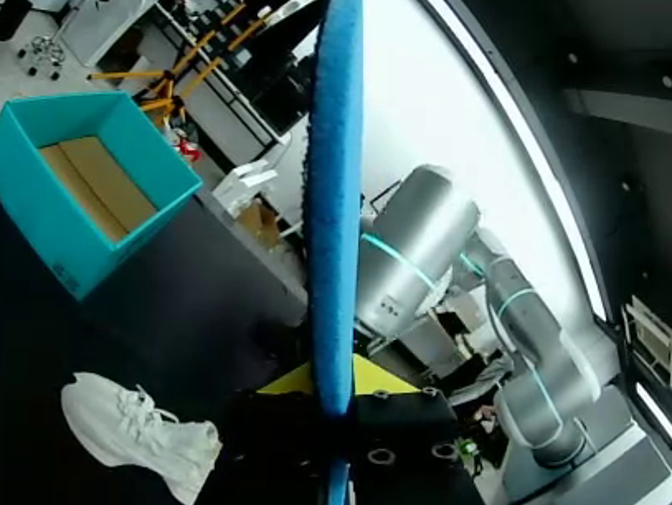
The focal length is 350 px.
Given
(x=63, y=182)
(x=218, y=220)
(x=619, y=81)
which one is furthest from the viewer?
(x=619, y=81)

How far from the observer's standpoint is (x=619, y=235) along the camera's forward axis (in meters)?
2.933

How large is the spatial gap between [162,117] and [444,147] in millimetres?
2475

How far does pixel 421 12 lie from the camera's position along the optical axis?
2566 mm

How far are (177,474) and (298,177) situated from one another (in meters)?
3.050

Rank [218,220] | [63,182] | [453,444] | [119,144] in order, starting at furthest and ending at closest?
[218,220] → [119,144] → [63,182] → [453,444]

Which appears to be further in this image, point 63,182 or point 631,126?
point 631,126

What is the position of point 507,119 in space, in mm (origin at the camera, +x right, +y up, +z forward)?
(1711, 1294, 2985)

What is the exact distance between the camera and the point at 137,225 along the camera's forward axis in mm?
650

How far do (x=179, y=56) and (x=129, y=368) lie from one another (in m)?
2.917

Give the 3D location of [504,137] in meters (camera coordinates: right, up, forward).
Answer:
(1.687, 1.122, 3.063)

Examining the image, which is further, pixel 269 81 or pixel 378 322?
pixel 269 81

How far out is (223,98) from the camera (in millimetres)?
2881

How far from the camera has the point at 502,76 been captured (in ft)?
7.983

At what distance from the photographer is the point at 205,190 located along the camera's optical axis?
102.1 cm

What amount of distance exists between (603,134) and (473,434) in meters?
3.252

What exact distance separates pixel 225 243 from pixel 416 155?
8.516 ft

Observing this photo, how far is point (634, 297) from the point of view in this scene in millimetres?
2508

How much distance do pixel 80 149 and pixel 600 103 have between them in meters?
3.084

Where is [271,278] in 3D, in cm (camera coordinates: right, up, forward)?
(-19.6, -7.9, 105.1)

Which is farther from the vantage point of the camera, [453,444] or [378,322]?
[378,322]

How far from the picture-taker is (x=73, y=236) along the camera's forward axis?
377mm

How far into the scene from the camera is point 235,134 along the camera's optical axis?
302.7 centimetres
